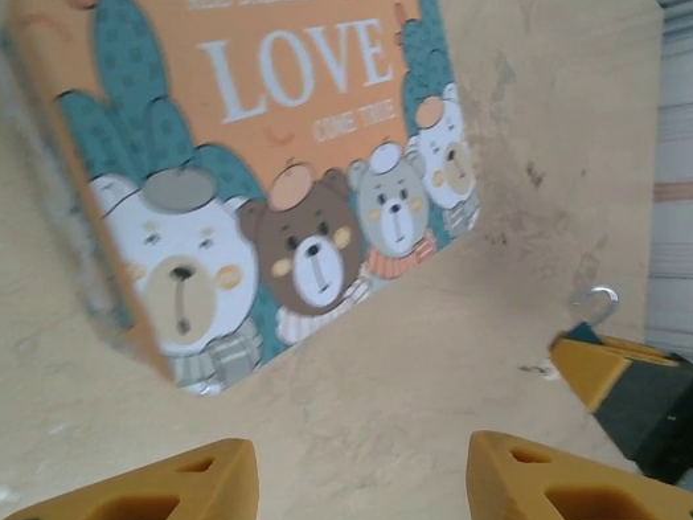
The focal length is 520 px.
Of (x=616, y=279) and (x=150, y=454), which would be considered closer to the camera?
(x=150, y=454)

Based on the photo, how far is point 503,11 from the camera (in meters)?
0.409

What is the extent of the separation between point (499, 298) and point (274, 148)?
29.0cm

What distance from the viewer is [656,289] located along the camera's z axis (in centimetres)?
72.1

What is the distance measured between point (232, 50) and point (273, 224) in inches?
2.24

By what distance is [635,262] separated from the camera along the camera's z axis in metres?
0.631

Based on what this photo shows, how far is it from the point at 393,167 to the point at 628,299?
523 millimetres

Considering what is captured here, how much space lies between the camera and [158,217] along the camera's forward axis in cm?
15.1

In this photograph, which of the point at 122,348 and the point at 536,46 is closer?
the point at 122,348

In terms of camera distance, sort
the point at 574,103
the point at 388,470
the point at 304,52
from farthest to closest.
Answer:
the point at 574,103 → the point at 388,470 → the point at 304,52

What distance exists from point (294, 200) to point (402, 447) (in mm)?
222

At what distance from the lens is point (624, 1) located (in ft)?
1.912

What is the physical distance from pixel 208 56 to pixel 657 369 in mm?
260

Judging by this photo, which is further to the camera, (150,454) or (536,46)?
(536,46)

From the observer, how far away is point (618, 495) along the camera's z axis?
68 millimetres

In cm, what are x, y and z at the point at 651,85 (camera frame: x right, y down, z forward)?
(38.7, -22.1, 65.1)

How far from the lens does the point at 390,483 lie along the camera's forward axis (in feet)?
1.098

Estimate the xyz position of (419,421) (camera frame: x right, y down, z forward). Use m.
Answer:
(0.051, 0.111, 0.353)

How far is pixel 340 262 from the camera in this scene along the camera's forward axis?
7.89 inches

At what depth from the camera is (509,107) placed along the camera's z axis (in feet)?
1.378

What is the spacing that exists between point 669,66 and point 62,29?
0.830 m

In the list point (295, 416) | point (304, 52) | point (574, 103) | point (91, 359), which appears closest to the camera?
point (304, 52)

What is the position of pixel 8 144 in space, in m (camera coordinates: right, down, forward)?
(-0.122, -0.041, 0.188)
